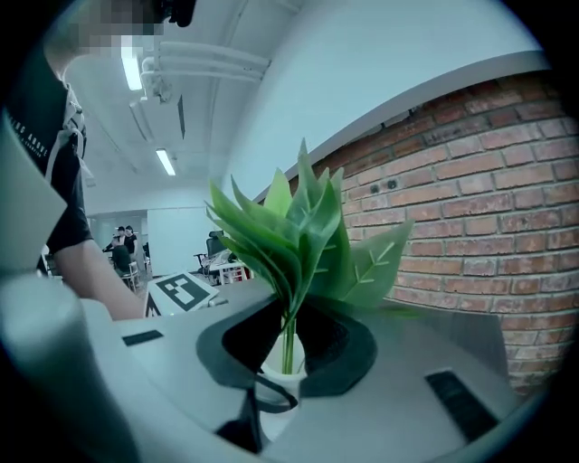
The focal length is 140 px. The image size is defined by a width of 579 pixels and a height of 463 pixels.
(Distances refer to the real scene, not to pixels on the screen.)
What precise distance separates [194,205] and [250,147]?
3458 mm

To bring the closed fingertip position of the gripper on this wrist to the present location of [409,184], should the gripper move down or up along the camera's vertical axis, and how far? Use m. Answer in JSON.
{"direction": "up", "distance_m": 0.205}

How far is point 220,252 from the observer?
174.8 centimetres

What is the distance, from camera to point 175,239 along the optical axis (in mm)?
3399

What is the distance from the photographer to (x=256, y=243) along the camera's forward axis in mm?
85

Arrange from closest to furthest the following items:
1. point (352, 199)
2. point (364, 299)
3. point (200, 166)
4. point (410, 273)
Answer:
1. point (364, 299)
2. point (410, 273)
3. point (352, 199)
4. point (200, 166)

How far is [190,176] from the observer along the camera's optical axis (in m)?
3.670

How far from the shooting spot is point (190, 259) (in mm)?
3557

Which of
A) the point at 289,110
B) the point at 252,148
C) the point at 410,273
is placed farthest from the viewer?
the point at 252,148

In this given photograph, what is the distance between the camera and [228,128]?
2166 millimetres

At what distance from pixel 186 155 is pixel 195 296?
12.990ft

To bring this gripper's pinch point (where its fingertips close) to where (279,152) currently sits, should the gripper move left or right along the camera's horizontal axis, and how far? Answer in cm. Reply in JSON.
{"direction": "left", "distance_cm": 6.0}

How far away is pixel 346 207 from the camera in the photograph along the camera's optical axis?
610mm

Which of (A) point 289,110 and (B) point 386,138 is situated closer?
(B) point 386,138

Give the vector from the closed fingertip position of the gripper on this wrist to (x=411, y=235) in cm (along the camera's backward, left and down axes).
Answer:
(-27.2, -42.9, -2.6)

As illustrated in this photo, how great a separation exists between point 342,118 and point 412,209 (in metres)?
0.421

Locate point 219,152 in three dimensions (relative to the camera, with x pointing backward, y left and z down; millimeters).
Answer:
(-2836, 1680, -1824)

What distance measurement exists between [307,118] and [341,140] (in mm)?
240

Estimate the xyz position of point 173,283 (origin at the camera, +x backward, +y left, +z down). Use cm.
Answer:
(-13.4, 14.6, 7.0)

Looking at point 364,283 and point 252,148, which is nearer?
point 364,283

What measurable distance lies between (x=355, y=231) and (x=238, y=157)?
2056 millimetres

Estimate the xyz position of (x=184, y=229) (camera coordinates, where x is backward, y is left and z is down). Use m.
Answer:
(-3.548, 3.186, 0.041)

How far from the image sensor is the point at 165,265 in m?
3.154

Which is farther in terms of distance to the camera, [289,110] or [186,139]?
[186,139]

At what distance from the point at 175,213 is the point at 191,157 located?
1781mm

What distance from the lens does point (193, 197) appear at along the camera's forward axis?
373.5 centimetres

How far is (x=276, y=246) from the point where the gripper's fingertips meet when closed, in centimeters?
4.7
